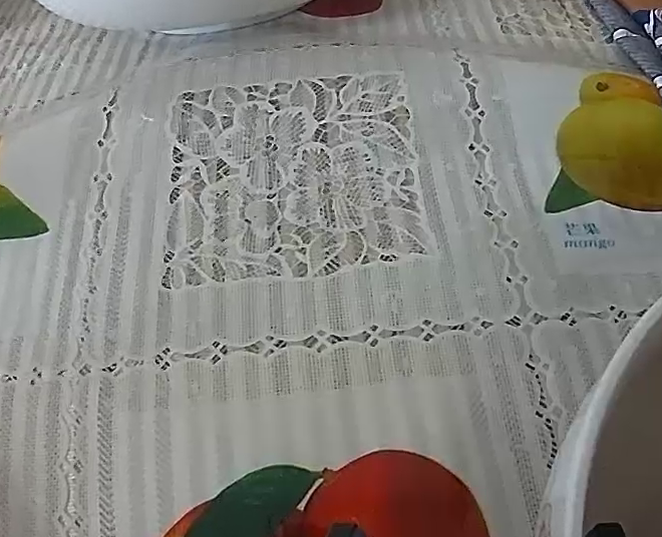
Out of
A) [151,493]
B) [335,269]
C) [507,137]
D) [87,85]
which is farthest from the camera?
[87,85]

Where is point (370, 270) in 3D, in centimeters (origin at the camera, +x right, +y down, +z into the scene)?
(1.1, 0.0, 17.1)

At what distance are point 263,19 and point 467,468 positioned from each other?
0.192m

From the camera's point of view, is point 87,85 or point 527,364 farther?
point 87,85

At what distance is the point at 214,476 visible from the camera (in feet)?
0.459

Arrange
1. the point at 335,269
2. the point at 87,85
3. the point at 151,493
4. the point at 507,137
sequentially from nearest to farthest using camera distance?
1. the point at 151,493
2. the point at 335,269
3. the point at 507,137
4. the point at 87,85

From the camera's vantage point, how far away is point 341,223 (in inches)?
7.10

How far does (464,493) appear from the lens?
0.134 meters

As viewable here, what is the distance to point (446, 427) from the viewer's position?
0.472ft

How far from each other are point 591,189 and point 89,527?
177 millimetres

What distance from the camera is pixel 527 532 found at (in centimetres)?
12.8

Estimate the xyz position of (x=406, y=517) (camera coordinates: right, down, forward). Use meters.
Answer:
(0.016, 0.056, 0.132)

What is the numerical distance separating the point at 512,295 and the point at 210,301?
0.083 meters

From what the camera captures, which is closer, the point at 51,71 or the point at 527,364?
the point at 527,364

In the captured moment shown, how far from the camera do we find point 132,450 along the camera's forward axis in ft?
0.474

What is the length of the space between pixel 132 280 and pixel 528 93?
0.145 meters

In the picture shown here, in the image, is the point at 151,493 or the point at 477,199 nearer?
the point at 151,493

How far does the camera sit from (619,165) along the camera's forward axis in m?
0.193

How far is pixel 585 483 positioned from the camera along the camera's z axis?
75mm

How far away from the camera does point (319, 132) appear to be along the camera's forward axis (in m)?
0.200

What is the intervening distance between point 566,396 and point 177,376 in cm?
10.1

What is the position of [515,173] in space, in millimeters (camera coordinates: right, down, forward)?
(57, -31, 191)

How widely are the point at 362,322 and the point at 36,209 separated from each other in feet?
0.384
